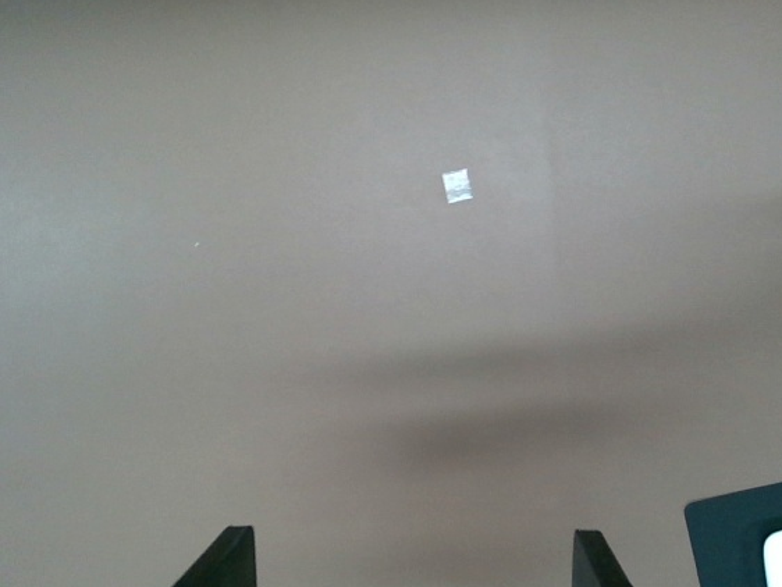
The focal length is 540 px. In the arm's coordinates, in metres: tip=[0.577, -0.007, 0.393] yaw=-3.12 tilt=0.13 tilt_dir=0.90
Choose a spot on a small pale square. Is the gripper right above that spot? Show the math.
Small pale square: at (457, 185)
Going straight down, the gripper lands at: (472, 323)
Error right in the image ≈ -0.014 m
Error up in the image ≈ 0.138 m
Image right, in the arm's axes = (cos(yaw), sin(yaw)) = (cos(-3.12), sin(-3.12)) = (-1.000, -0.022)
Image up, in the arm's axes = (-sin(yaw), cos(yaw)) = (0.022, -1.000)
Move = error right × image right + error up × image up = -0.014 × (-1.000, -0.022) + 0.138 × (0.022, -1.000) = (0.017, -0.138) m
New position = tip + move = (0.577, -0.007) + (0.017, -0.138) = (0.594, -0.145) m
Length of the move = √(0.017² + (-0.138)²) = 0.139 m
Lined up (within 0.02 m)? 0.139 ≥ 0.02, so no
